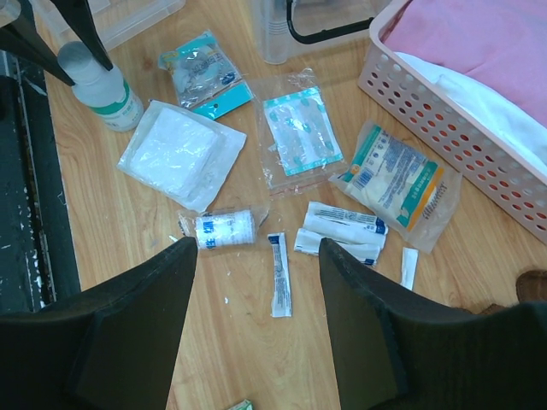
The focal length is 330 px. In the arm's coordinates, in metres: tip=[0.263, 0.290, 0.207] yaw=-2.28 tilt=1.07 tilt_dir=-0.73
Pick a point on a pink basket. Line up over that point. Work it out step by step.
Pink basket: at (500, 172)
Going straight down, the gripper lands at: (255, 260)
Error right in the image ≈ 0.225 m
Error up in the image ≈ 0.079 m
Image right, in the arm's axes = (cos(yaw), sin(yaw)) = (cos(-2.28), sin(-2.28)) = (-0.651, -0.759)
Image up, in the arm's axes = (-sin(yaw), cos(yaw)) = (0.759, -0.651)
Move = error right · image right + error up · image up = 0.225 · (-0.651, -0.759) + 0.079 · (0.759, -0.651) = (-0.087, -0.222) m
Goal = tip + move = (0.263, 0.290) + (-0.087, -0.222) = (0.176, 0.068) m
Length of the move = √((-0.087)² + (-0.222)²) = 0.238 m
Already lined up (within 0.02 m)? 0.238 ≥ 0.02, so no
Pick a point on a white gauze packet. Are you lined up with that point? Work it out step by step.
White gauze packet: at (181, 153)
Going straight down, the gripper lands at: (255, 260)
Error right in the image ≈ -0.078 m
Error up in the image ≈ 0.109 m
Image right, in the arm's axes = (cos(yaw), sin(yaw)) = (cos(-2.28), sin(-2.28)) = (-0.651, -0.759)
Image up, in the arm's axes = (-sin(yaw), cos(yaw)) = (0.759, -0.651)
Move = error right · image right + error up · image up = -0.078 · (-0.651, -0.759) + 0.109 · (0.759, -0.651) = (0.134, -0.012) m
Goal = tip + move = (0.263, 0.290) + (0.134, -0.012) = (0.397, 0.278) m
Length of the move = √(0.134² + (-0.012)²) = 0.135 m
Lined up (within 0.02 m)? 0.135 ≥ 0.02, so no
